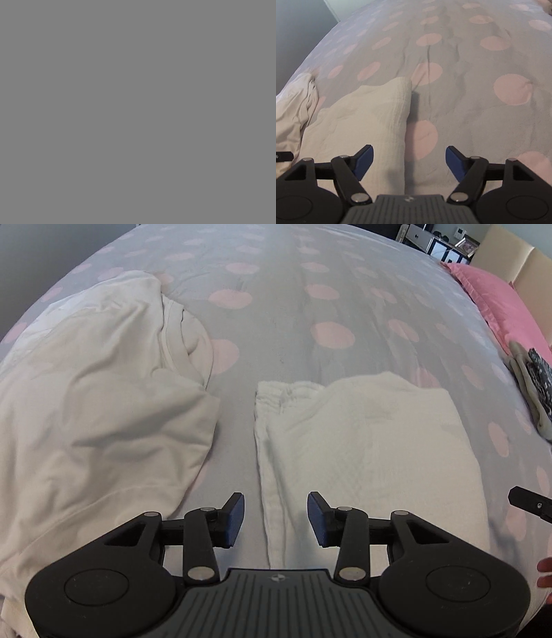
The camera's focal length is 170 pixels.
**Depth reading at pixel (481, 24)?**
15.6 inches

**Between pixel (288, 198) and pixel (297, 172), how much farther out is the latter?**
0.9 inches

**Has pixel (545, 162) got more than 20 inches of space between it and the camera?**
nope

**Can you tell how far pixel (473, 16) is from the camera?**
17.5 inches

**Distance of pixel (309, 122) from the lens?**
15.1 inches

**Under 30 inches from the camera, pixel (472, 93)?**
yep

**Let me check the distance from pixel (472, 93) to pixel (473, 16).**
13.0 inches

